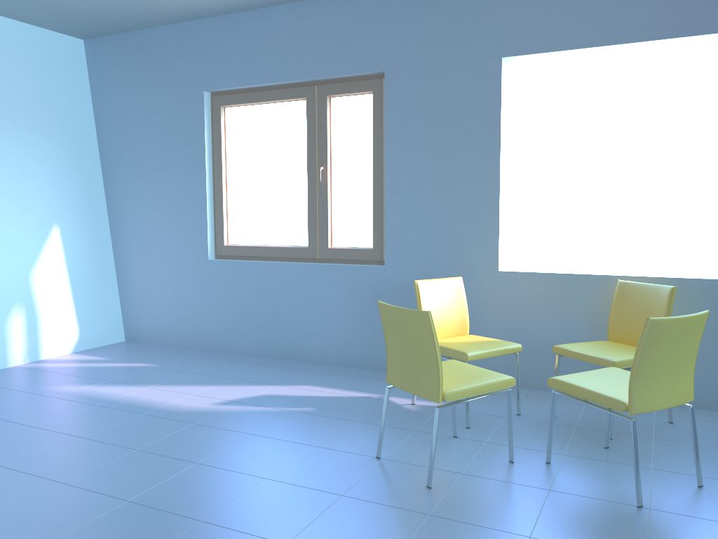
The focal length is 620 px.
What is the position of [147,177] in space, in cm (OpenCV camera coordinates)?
(-169, -74, 497)

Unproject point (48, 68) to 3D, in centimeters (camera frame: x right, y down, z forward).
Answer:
(-241, -156, 483)

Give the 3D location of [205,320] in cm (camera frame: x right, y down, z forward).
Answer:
(-119, 40, 484)

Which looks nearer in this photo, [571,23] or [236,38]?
[571,23]

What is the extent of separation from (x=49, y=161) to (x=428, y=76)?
296 cm

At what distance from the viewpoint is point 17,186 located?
4.50 meters

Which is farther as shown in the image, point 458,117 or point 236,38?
point 236,38

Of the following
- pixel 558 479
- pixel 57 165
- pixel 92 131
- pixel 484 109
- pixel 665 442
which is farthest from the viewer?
pixel 92 131

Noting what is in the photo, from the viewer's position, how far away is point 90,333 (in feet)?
16.2

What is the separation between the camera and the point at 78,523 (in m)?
2.17

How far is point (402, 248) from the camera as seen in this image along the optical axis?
13.3 ft

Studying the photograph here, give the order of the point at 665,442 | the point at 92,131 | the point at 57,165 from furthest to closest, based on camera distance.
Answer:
1. the point at 92,131
2. the point at 57,165
3. the point at 665,442

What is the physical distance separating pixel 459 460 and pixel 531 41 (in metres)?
2.39

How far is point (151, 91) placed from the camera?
16.0 ft

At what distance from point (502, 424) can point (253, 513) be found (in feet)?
4.70

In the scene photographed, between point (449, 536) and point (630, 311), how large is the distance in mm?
1790

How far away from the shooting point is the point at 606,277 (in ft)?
11.6

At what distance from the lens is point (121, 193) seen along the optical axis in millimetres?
5109

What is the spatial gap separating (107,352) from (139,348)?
0.25 meters

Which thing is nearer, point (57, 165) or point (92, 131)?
point (57, 165)

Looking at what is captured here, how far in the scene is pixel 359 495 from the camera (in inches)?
93.4

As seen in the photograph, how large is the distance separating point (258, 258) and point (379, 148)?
1264 millimetres

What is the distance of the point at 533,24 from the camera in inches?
141
